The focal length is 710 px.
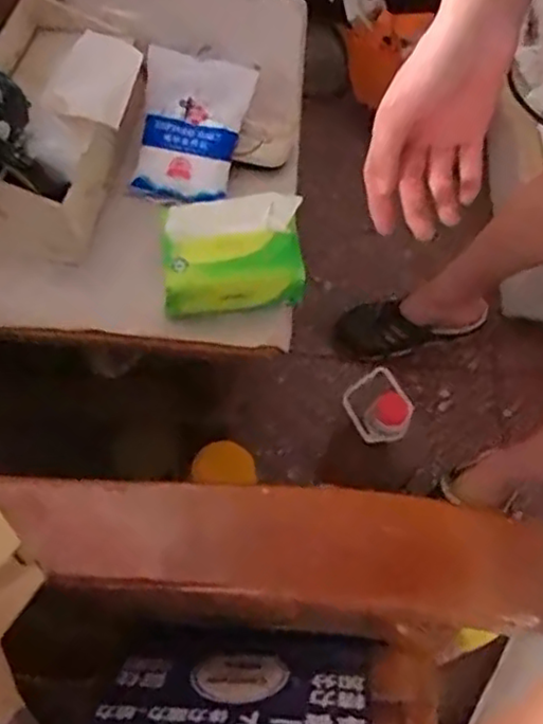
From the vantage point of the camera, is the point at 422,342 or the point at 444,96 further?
the point at 422,342

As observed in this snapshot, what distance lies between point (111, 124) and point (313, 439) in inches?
24.43

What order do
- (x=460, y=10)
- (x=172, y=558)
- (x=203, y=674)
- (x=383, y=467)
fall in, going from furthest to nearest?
(x=383, y=467) → (x=203, y=674) → (x=172, y=558) → (x=460, y=10)

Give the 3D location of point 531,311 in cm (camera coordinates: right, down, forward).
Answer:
(45.6, -9.0, 124.3)

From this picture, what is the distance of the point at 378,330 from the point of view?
1210mm

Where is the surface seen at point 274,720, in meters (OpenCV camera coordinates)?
(0.002, 0.282, 0.586)

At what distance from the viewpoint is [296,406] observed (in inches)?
46.24

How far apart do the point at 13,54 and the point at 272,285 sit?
393 mm

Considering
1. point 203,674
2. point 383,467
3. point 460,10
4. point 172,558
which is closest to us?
point 460,10

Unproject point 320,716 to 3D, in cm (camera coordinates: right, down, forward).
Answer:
(3.9, 28.2, 59.4)

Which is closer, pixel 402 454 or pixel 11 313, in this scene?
pixel 11 313

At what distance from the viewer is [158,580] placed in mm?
533

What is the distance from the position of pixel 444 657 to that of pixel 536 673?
290 mm

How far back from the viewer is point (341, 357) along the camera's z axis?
1202 millimetres

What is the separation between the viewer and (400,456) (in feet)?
3.822

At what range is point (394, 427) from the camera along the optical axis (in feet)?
3.044

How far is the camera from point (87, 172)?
704 mm

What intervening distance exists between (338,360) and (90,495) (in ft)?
2.287

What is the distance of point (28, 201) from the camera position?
0.676 m

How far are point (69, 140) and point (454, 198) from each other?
389 millimetres

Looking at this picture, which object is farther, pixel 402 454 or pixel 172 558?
pixel 402 454

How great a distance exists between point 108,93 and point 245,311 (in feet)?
0.881

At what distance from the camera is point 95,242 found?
0.737 m
